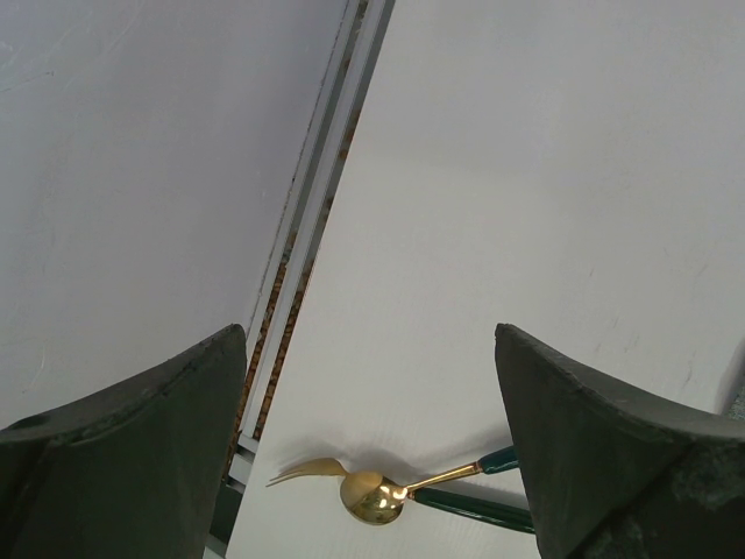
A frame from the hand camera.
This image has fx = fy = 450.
How far away is the gold spoon from the hand's fingertips? I need it in m. Digits only. 0.207
